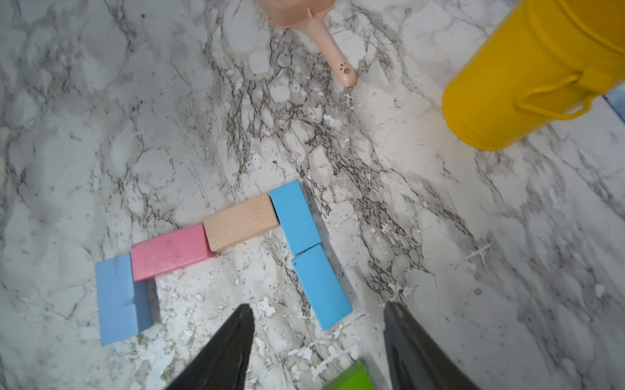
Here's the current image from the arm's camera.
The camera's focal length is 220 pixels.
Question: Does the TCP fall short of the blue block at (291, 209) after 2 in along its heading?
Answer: Yes.

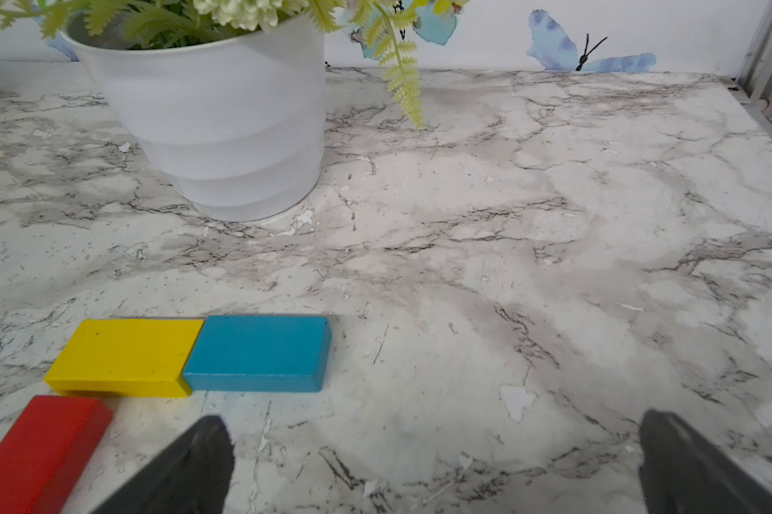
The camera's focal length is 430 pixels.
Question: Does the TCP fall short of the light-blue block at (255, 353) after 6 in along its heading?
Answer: No.

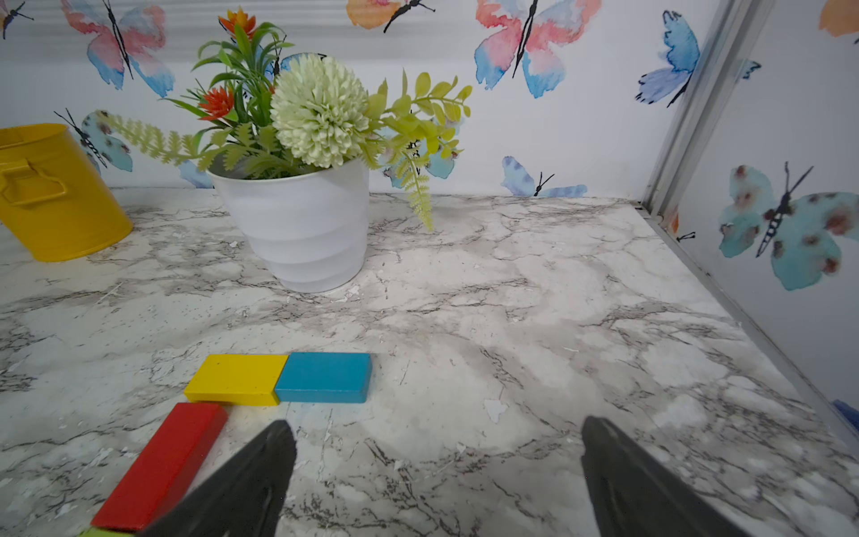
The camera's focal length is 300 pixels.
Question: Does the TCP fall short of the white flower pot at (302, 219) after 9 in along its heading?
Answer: No.

